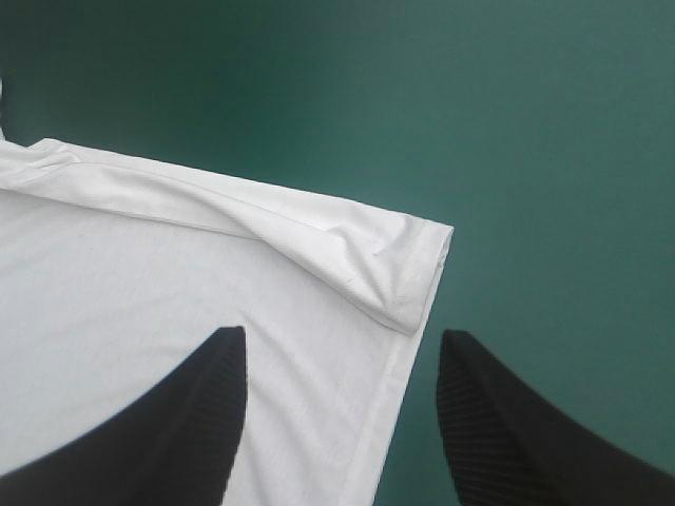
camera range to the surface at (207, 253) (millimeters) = 436
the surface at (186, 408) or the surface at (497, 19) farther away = surface at (497, 19)
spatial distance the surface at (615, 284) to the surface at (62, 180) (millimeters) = 467
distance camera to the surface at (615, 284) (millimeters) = 401
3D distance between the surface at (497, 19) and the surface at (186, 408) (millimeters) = 490
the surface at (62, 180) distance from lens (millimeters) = 465
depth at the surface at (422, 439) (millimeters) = 379
